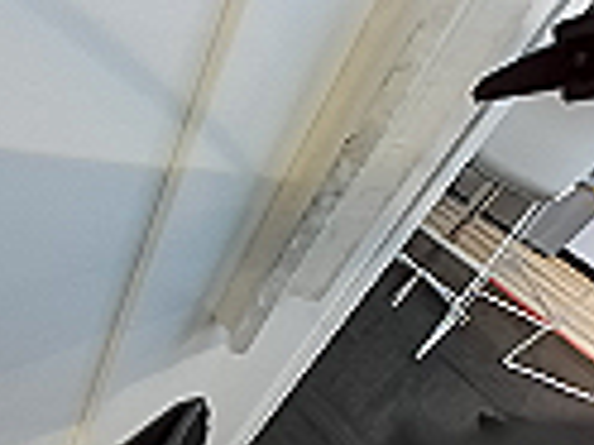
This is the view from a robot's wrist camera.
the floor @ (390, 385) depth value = 1.602 m.
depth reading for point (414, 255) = 2.476 m.
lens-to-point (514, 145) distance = 1.484 m.
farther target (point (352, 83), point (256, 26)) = Point (352, 83).
